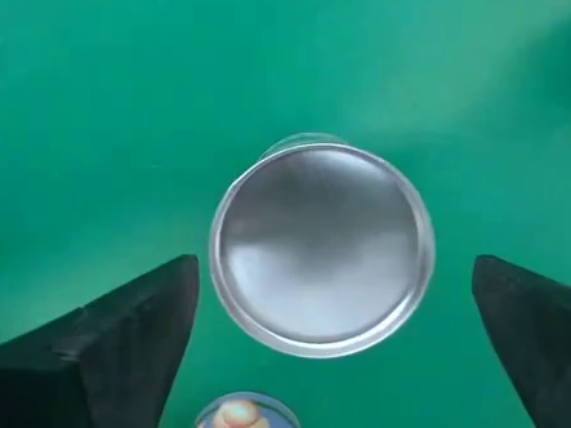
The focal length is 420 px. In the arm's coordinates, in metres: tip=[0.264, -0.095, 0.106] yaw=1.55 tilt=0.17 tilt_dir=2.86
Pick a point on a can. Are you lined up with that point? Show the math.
Can: pixel (322, 248)
Where the gripper would land: (338, 272)
Gap right in the image ≈ -0.004 m
Gap up in the image ≈ 0.008 m
Image right, in the arm's axes = (cos(yaw), sin(yaw)) = (cos(1.55), sin(1.55)) = (0.021, 1.000)
Image up, in the arm's axes = (-sin(yaw), cos(yaw)) = (-1.000, 0.021)
Move = gap right × image right + gap up × image up = -0.004 × (0.021, 1.000) + 0.008 × (-1.000, 0.021) = (-0.008, -0.004) m
New position = tip + move = (0.264, -0.095) + (-0.008, -0.004) = (0.256, -0.099) m
Length of the move = √((-0.008)² + (-0.004)²) = 0.009 m
Lined up (within 0.02 m)? 0.009 < 0.02, so yes
